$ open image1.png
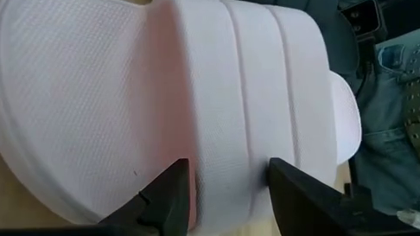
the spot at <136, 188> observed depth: 0.10 m
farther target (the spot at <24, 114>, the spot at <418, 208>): the spot at <418, 208>
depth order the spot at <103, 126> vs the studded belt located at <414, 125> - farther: the studded belt located at <414, 125>
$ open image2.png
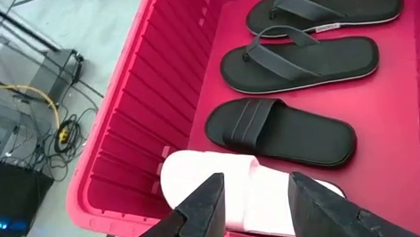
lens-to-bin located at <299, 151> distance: 0.44 m
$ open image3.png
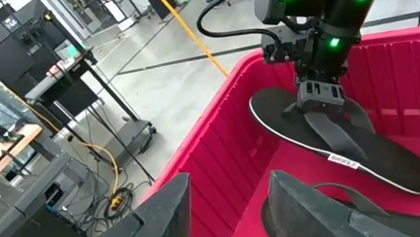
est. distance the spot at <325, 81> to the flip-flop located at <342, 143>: 0.08 m
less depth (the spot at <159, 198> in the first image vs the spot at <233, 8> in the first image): the spot at <159, 198> in the first image
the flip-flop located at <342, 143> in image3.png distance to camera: 0.40 m
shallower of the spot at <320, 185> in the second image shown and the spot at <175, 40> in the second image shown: the spot at <320, 185> in the second image shown
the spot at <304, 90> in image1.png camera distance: 0.12 m
